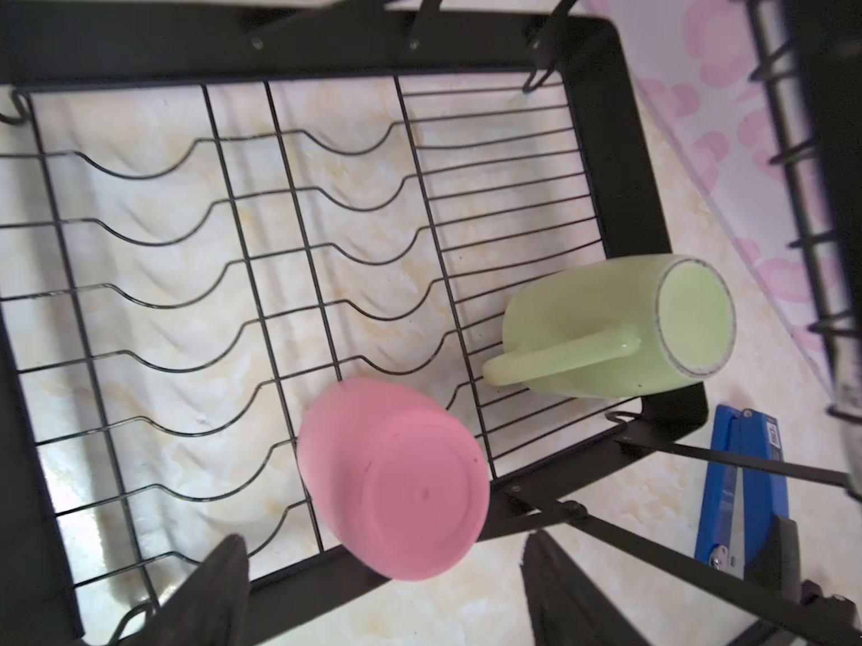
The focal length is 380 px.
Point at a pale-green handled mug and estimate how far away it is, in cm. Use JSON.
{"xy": [620, 327], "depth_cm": 19.0}
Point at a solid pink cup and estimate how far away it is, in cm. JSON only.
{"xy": [392, 460], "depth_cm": 13.8}
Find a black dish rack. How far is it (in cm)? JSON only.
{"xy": [136, 48], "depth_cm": 19.7}
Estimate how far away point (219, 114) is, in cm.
24.7
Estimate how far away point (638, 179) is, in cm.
27.7
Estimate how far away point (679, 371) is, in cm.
18.4
